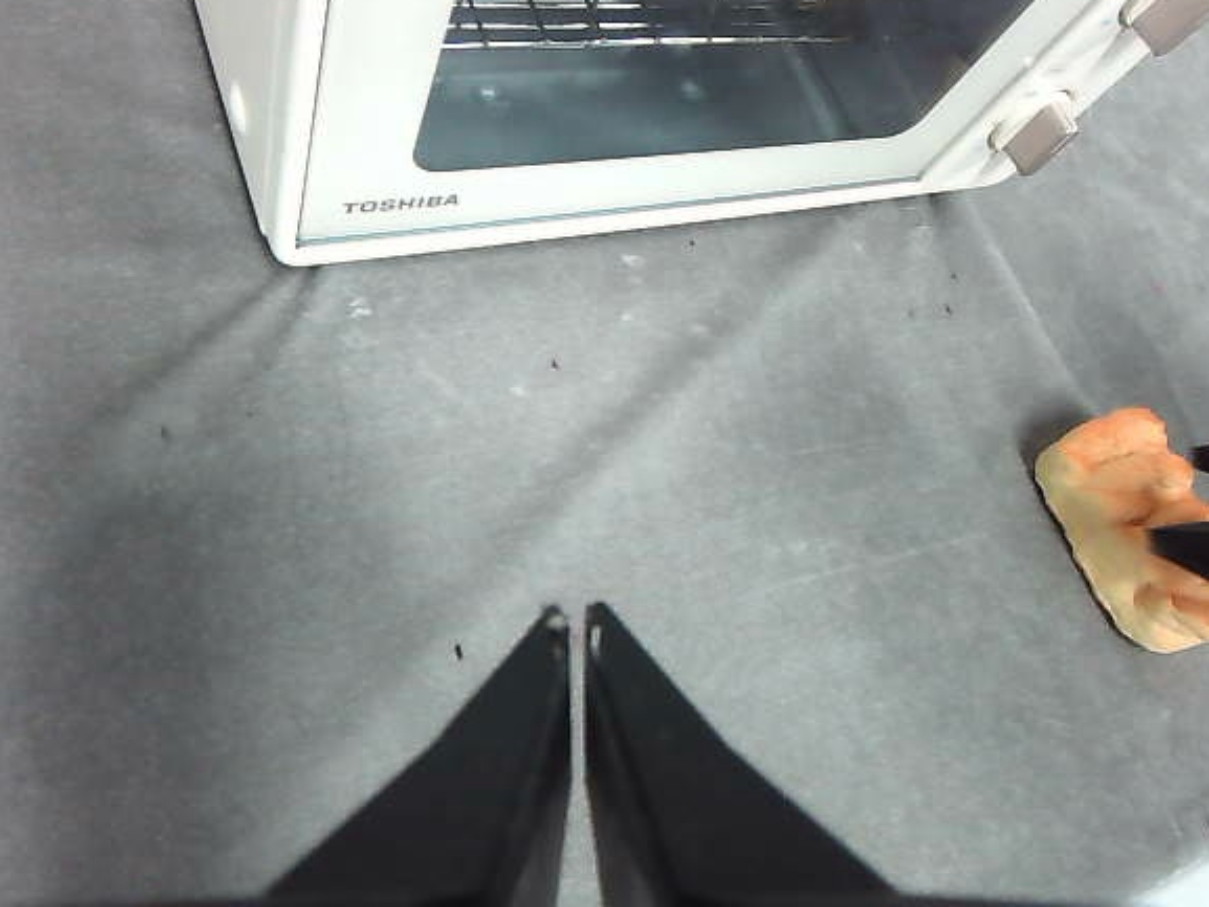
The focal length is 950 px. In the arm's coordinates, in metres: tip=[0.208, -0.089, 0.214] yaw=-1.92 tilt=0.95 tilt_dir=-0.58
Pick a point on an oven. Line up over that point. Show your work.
Oven: at (692, 70)
Where the gripper would land: (394, 817)
Gap right in the image ≈ 0.105 m
Gap up in the image ≈ 0.329 m
Image right, in the arm's axes = (cos(yaw), sin(yaw)) = (cos(-1.92), sin(-1.92)) = (-0.342, -0.940)
Image up, in the arm's axes = (-sin(yaw), cos(yaw)) = (0.940, -0.342)
Move = gap right * image right + gap up * image up = 0.105 * (-0.342, -0.940) + 0.329 * (0.940, -0.342) = (0.273, -0.211) m
Goal = tip + move = (0.208, -0.089) + (0.273, -0.211) = (0.481, -0.300) m
Distance to move = sqrt(0.273^2 + (-0.211)^2) = 0.345 m
Lined up before the move (within 0.02 m)? 0.345 >= 0.02, so no
